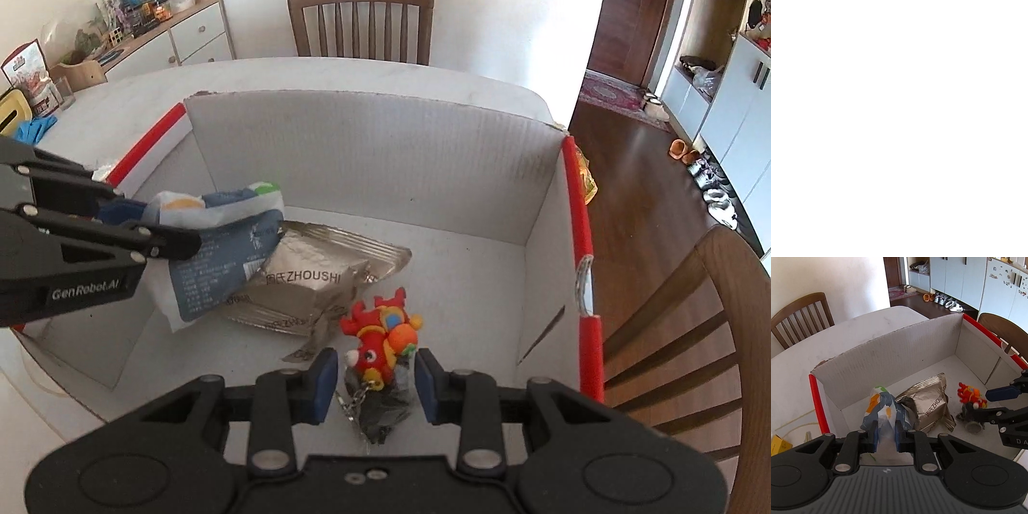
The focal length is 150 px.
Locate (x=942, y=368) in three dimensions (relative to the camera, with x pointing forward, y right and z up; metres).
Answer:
(0.300, 0.091, 0.035)

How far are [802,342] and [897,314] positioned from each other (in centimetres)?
33.5

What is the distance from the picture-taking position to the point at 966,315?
0.763 feet

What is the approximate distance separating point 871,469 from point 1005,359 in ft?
0.81

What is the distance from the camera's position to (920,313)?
6.286ft

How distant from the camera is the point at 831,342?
0.38 meters

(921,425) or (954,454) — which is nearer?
(954,454)

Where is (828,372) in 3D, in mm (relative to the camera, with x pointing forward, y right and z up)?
(186, -97, 19)

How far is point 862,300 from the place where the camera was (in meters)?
1.04

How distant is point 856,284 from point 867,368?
105.1cm

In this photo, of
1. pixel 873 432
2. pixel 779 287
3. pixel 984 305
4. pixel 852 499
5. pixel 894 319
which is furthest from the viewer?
pixel 984 305

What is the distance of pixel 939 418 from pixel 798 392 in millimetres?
308

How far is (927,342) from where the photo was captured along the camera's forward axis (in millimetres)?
253

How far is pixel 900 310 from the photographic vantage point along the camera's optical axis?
46.2 cm

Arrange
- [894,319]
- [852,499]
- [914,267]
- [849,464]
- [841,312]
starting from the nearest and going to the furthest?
1. [852,499]
2. [849,464]
3. [894,319]
4. [841,312]
5. [914,267]

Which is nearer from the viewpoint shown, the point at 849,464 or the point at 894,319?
the point at 849,464

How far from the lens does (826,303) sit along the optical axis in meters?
0.81

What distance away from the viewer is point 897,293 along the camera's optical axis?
235.6 centimetres

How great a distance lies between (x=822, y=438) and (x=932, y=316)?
6.847 ft

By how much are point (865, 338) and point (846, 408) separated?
8.42 inches

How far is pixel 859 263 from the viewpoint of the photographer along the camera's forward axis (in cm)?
78.0

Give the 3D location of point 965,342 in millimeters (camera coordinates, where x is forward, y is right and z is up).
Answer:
(272, 134, 87)
